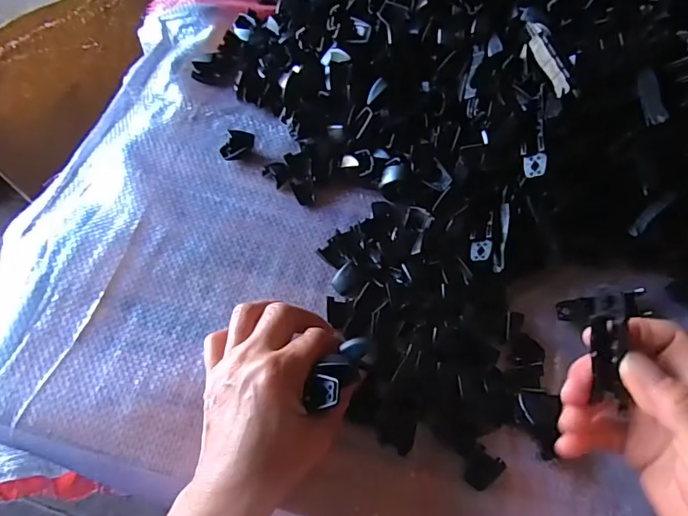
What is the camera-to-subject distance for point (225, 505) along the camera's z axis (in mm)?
238

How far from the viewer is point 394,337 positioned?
320mm

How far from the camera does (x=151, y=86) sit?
440mm

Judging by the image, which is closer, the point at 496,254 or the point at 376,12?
the point at 496,254

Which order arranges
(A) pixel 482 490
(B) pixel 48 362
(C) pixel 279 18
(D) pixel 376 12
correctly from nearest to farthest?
(A) pixel 482 490
(B) pixel 48 362
(D) pixel 376 12
(C) pixel 279 18

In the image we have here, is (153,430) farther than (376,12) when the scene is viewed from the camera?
No

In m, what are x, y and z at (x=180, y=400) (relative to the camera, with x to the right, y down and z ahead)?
(-0.105, 0.092, 0.307)

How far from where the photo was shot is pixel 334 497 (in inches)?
11.09

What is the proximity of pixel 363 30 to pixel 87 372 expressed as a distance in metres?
0.330

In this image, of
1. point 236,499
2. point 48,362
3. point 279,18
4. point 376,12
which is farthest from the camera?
point 279,18

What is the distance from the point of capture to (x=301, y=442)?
0.256 meters

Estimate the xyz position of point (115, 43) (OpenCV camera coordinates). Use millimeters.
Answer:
(-309, -290, 646)

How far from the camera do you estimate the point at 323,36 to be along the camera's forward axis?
398mm

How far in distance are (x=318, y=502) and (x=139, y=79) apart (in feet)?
1.290

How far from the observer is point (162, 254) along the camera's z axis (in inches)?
14.05

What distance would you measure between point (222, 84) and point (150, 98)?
0.067 m

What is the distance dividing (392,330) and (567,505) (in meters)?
0.147

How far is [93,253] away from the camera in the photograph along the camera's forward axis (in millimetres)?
353

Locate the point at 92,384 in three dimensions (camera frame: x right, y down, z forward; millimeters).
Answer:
(-164, 82, 312)

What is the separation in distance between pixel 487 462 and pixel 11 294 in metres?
0.355

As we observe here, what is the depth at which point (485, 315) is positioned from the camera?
341 millimetres

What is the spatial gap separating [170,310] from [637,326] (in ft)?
0.947
